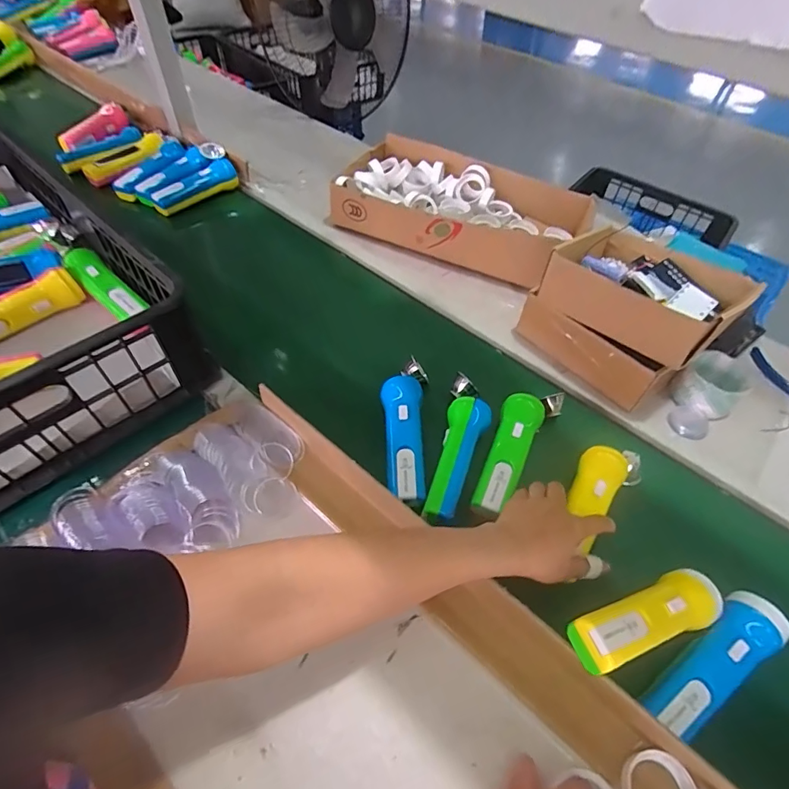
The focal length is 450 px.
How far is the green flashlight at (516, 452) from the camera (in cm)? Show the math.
Edge pixels: (555, 393), (483, 515)
True size ≈ 16.7 cm
Size in the image = √((555 − 483)² + (515 − 393)²) = 142 px
Depth = focal length × true size / size in the image = 450 × 16.7 / 142 = 52.9 cm
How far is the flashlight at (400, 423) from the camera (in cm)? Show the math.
Edge pixels: (411, 359), (409, 505)
True size ≈ 17.5 cm
Size in the image = √((411 − 409)² + (505 − 359)²) = 146 px
Depth = focal length × true size / size in the image = 450 × 17.5 / 146 = 53.9 cm
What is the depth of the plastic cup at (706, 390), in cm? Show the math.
Edge pixels: (738, 359), (697, 411)
True size ≈ 9.0 cm
Size in the image = √((738 − 697)² + (411 − 359)²) = 66 px
Depth = focal length × true size / size in the image = 450 × 9.0 / 66 = 61.4 cm
